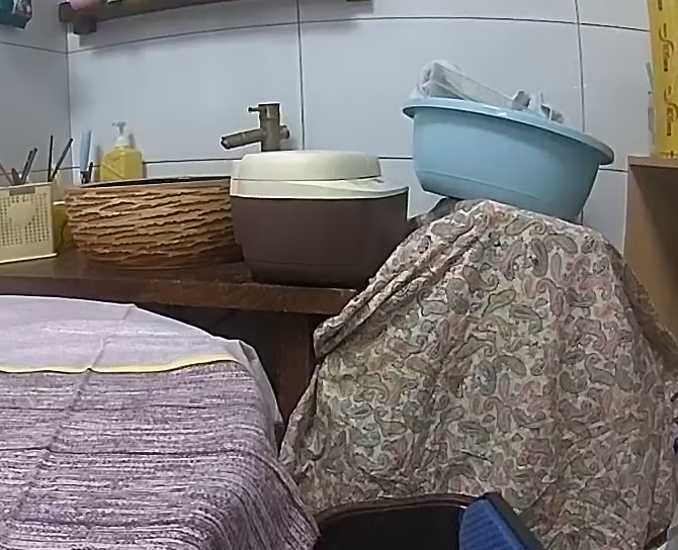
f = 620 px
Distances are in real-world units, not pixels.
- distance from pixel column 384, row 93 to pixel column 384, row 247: 50.3 cm.
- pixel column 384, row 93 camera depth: 124.6 cm.
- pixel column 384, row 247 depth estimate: 87.0 cm.
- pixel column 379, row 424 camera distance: 85.1 cm.
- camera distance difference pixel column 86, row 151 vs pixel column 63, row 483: 100.6 cm.
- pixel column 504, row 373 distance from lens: 81.8 cm.
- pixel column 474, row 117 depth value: 85.9 cm.
